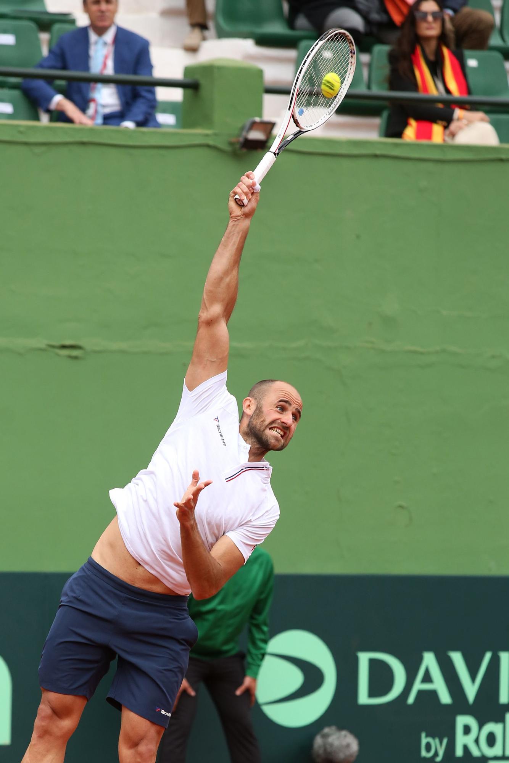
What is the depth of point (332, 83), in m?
9.77
